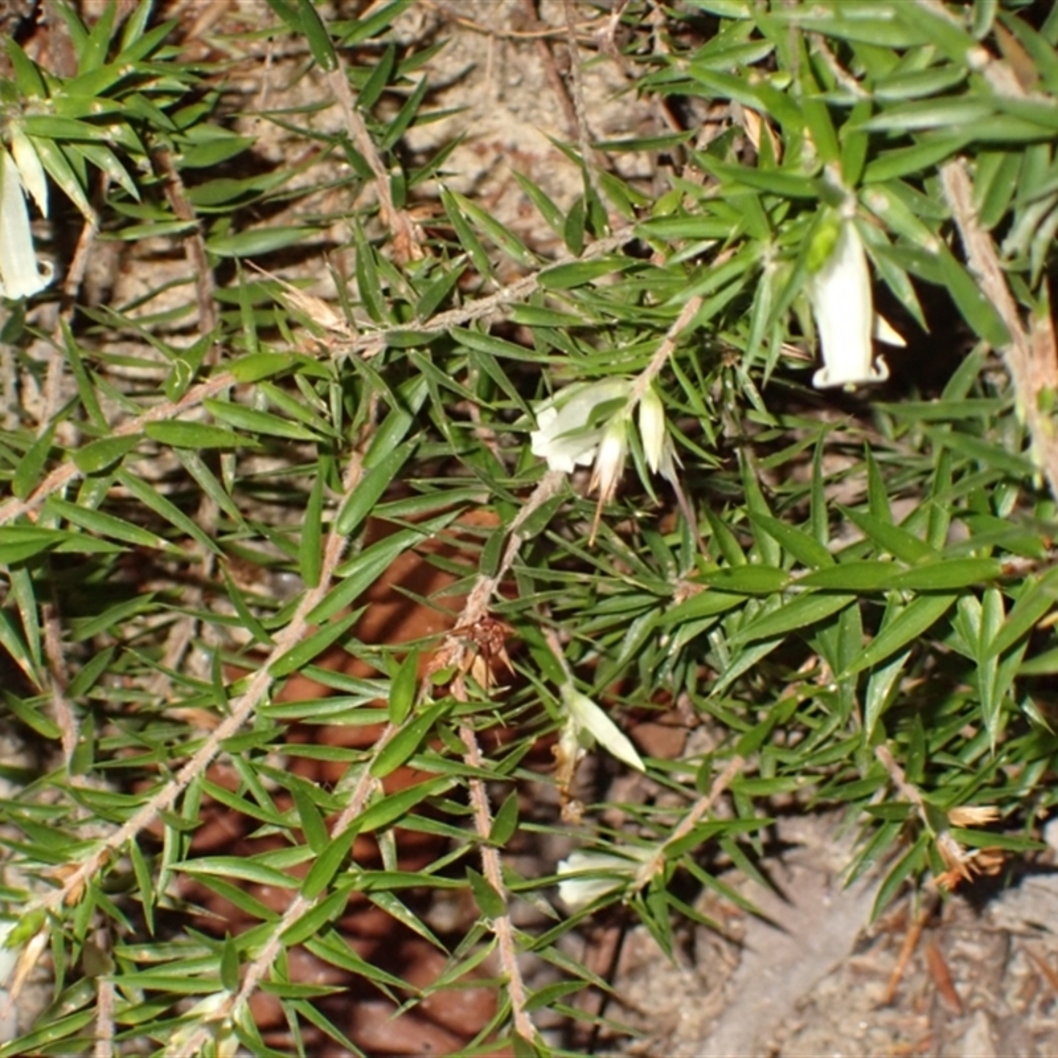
Input: Please compute the straight-line distance between the thin branch at (474,749) and the flower corolla tube at (848,315). Give it in cm. Return JSON.
Output: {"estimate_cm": 4.8}
Input: What is the true 3D distance from pixel (363,493) to pixel (956,98)? Give it in cm. Return JSON.
Output: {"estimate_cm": 5.5}
Input: So how far away from us is the flower corolla tube at (848,315) in this picture? Give it in cm. Return JSON.
Output: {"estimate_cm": 12.3}
Input: Out of pixel (583,5) and pixel (956,98), which one is the farther away? Return JSON.
Output: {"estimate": "pixel (583,5)"}
